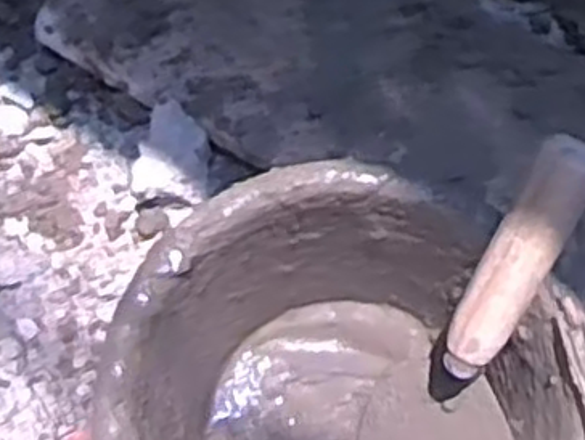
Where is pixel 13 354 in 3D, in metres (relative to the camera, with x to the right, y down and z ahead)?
(-0.183, 0.090, 0.703)

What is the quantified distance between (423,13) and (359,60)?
57 millimetres

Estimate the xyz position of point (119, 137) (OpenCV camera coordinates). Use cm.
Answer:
(-11.9, -5.6, 75.3)

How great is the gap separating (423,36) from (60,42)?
9.75 inches

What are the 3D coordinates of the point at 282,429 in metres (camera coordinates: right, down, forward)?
(-0.007, 0.129, 0.634)

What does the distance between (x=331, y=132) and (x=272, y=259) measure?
158 mm

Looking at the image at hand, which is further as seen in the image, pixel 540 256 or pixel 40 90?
pixel 40 90

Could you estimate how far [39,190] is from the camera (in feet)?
2.446

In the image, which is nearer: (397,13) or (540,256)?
(540,256)

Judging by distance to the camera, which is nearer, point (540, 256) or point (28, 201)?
point (540, 256)

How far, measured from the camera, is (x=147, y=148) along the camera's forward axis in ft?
2.318

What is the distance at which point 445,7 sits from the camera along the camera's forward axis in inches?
28.82

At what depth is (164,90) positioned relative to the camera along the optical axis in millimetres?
720

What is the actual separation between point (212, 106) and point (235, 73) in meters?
0.029

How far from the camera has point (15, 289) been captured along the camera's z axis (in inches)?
28.35

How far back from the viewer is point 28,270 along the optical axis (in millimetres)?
723

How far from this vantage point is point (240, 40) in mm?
733

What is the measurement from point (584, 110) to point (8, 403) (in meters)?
0.427

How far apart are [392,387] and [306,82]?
0.230 meters

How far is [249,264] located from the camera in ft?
1.887

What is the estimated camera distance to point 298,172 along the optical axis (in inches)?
21.31
